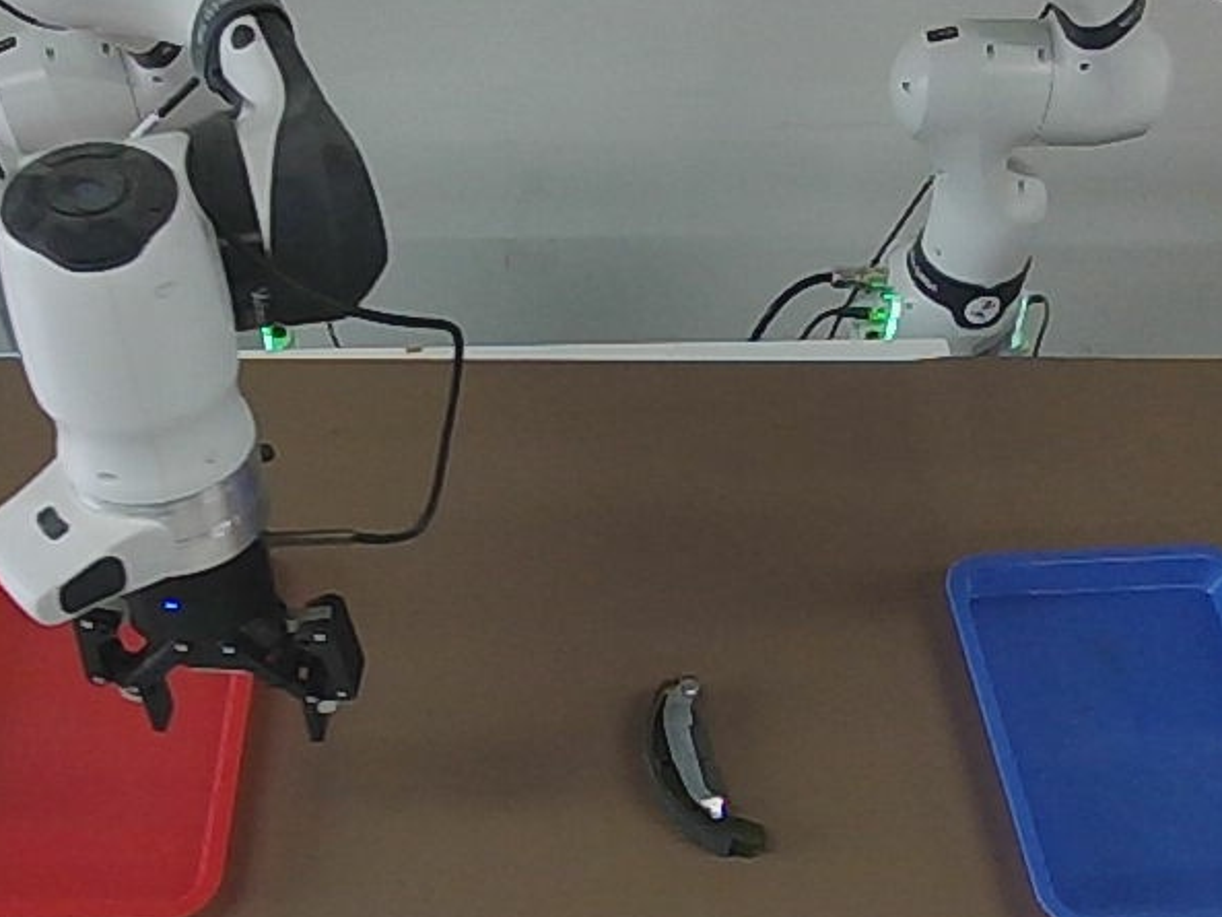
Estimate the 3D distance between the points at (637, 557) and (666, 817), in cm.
25.3
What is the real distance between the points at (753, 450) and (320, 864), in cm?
54.7
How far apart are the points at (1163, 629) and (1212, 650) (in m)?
0.041
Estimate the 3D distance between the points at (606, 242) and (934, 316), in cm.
70.5
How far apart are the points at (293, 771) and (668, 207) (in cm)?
118.2
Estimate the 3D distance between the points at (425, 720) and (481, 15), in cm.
103.1
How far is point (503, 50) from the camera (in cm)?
163.9
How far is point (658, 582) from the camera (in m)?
1.096
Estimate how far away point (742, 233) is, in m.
1.903
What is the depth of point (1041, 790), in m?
0.975
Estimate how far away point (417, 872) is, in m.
0.936
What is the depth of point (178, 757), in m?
0.985
